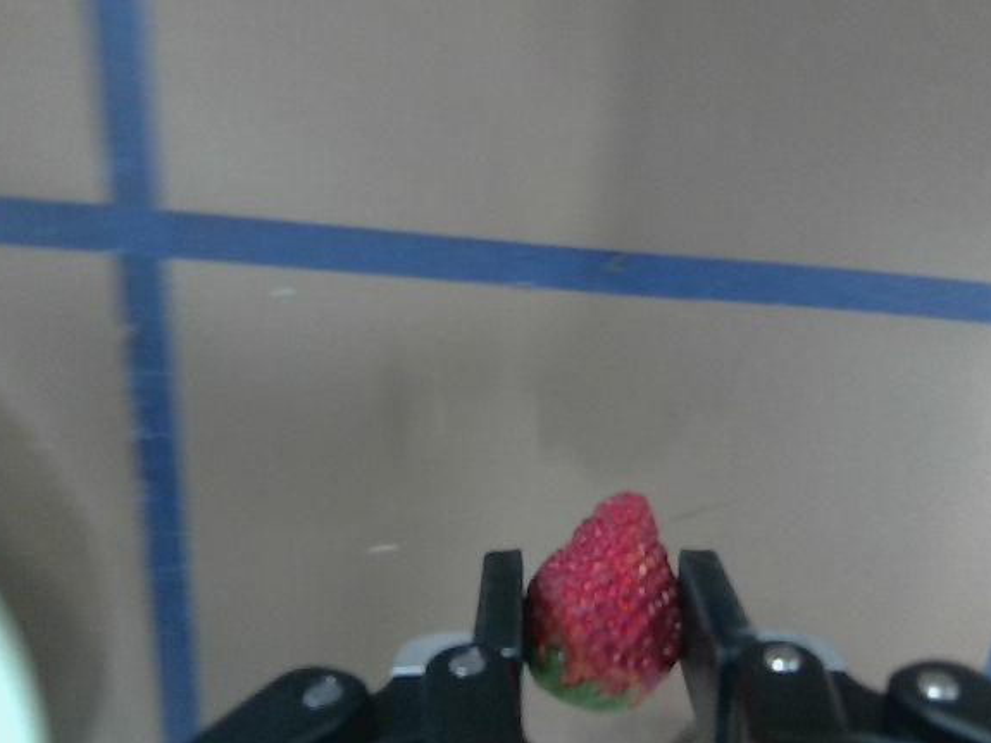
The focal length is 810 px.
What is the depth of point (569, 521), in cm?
20.4
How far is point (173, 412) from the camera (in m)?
0.177
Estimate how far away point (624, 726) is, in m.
0.231
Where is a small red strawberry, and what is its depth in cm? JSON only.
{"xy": [602, 599], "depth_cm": 14.4}
